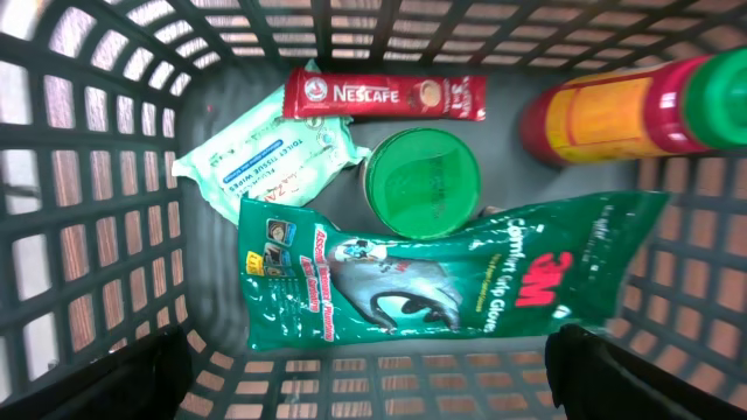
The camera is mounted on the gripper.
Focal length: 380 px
Q1. Is the arm lined up on the green cap near (421, 169), give or take 0.01 metres? Answer in JSON.
A1. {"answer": false}

Q2. How far are you from the red packet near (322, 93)? Measure from the fingertips. In m, please. A rough figure will do. Answer in JSON.
A2. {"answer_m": 0.19}

Q3. In the tool frame, what's the up-or-down component of the offset to the grey basket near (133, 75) from the tool axis (m)? A rough figure will do. Answer in JSON. Positive means down.
A3. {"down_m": -0.05}

